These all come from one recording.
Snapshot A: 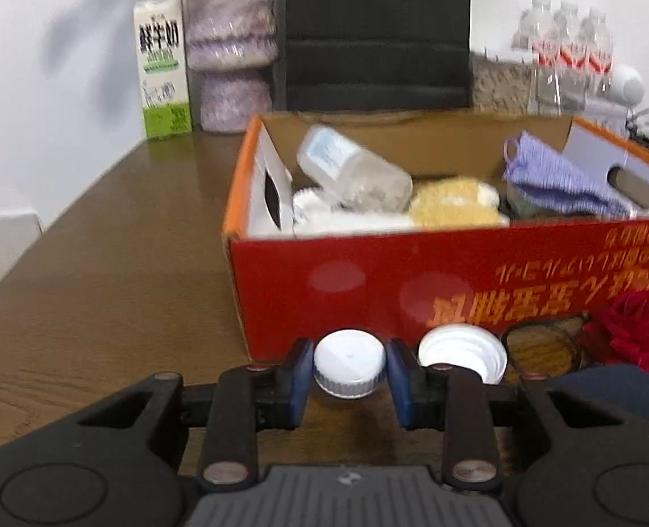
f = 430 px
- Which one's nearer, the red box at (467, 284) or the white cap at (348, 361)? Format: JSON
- {"value": "white cap"}
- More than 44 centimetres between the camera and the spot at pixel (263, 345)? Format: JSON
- {"value": false}
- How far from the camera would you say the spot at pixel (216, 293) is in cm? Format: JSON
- {"value_cm": 26.8}
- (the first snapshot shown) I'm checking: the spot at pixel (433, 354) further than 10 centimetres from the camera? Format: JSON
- {"value": true}
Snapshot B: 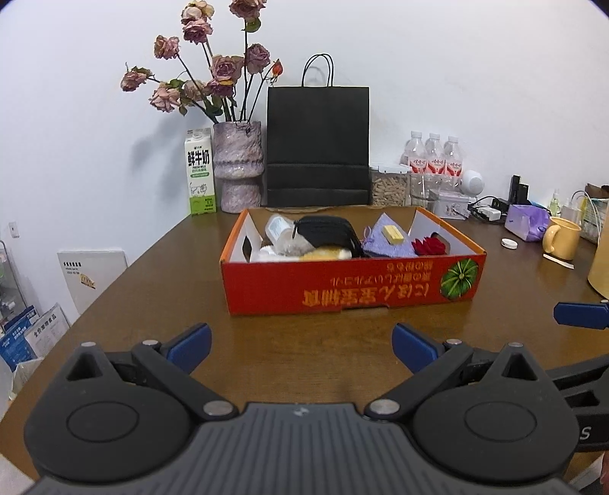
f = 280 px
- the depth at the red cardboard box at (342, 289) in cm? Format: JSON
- {"value_cm": 32.3}
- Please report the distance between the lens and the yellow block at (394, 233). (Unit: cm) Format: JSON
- {"value_cm": 40.8}
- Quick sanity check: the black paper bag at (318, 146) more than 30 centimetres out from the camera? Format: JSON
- {"value": true}
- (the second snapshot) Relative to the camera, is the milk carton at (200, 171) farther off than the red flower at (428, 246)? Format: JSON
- {"value": true}
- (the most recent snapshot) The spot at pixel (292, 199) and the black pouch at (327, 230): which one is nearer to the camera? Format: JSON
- {"value": "black pouch at (327, 230)"}
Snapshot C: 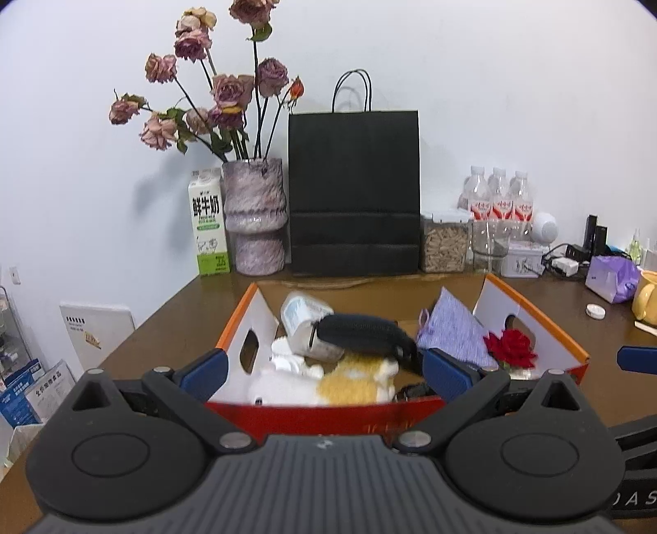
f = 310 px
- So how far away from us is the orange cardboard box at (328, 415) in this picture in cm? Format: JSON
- {"value_cm": 19.2}
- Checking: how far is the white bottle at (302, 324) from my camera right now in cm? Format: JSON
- {"value_cm": 33.4}
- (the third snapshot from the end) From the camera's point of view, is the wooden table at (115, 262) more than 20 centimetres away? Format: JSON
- {"value": true}
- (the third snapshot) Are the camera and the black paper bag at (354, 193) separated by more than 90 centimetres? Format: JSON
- {"value": false}
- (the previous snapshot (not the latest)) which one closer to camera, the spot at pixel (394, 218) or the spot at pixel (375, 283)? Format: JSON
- {"value": "spot at pixel (375, 283)"}
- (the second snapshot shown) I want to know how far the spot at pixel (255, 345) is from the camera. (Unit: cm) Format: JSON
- {"value_cm": 29.1}
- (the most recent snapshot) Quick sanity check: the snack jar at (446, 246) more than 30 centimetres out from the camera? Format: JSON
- {"value": true}
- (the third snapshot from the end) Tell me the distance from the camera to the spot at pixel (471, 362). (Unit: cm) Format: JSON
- {"value_cm": 18.5}
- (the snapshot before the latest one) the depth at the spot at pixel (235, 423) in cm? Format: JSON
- {"value_cm": 5.3}
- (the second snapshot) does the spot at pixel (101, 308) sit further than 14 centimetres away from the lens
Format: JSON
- {"value": true}
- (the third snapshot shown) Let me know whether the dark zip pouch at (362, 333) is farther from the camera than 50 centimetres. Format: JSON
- {"value": false}
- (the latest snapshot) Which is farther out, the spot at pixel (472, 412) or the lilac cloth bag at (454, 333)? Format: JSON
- {"value": "lilac cloth bag at (454, 333)"}
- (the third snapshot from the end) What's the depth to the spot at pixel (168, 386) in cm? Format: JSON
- {"value_cm": 9.3}
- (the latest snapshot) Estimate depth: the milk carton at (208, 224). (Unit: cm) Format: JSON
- {"value_cm": 64.1}
